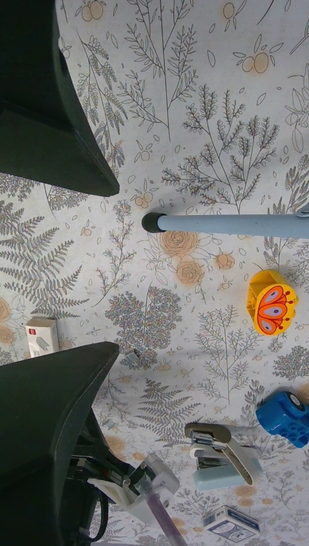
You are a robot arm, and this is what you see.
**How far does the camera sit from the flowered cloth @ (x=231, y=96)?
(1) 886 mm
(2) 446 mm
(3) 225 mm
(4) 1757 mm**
3

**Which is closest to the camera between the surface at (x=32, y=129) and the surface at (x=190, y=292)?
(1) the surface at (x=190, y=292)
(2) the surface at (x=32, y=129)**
2

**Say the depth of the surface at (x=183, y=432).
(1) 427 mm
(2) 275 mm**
1

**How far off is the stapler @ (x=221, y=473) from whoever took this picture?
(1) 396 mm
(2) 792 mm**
1

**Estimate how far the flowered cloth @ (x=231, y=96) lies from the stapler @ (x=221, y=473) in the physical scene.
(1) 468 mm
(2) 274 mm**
1

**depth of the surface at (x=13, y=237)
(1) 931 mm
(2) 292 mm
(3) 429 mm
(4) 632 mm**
2

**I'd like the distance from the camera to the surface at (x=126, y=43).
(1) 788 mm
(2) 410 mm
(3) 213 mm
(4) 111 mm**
3

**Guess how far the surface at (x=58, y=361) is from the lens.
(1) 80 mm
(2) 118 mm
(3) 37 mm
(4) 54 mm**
2

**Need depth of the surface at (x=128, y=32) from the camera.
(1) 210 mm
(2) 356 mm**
1

